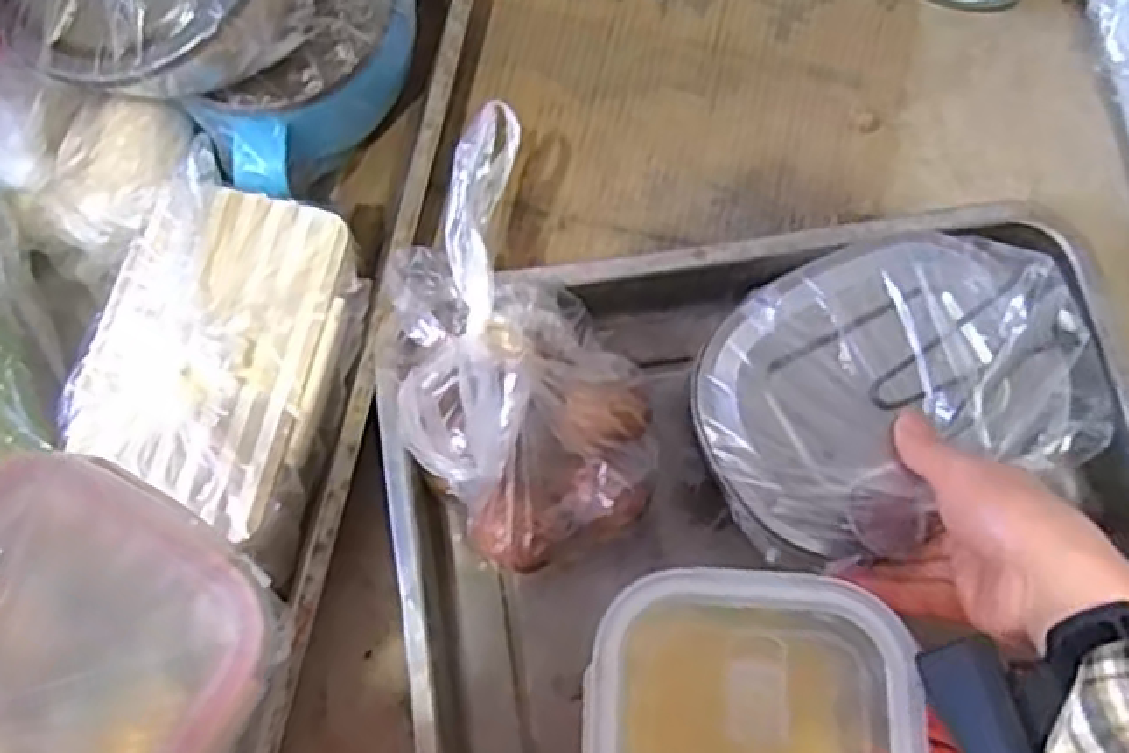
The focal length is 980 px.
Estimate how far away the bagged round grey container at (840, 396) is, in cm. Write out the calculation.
Opposite edges: (705, 455), (1092, 332)
Real size ≈ 20.3 cm
Size in the image = √((1092 - 705)² + (455 - 332)²) = 406 px
Depth = focal length × real size / size in the image = 980 × 20.3 / 406 = 49.0 cm
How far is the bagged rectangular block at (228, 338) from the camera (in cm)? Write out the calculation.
Opposite edges: (316, 206), (158, 490)
Real size ≈ 16.5 cm
Size in the image = √((316 - 158)² + (490 - 206)²) = 325 px
Depth = focal length × real size / size in the image = 980 × 16.5 / 325 = 49.8 cm
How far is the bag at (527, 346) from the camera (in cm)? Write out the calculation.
Opposite edges: (459, 138), (637, 516)
Real size ≈ 20.3 cm
Size in the image = √((637 - 459)² + (516 - 138)²) = 418 px
Depth = focal length × real size / size in the image = 980 × 20.3 / 418 = 47.6 cm
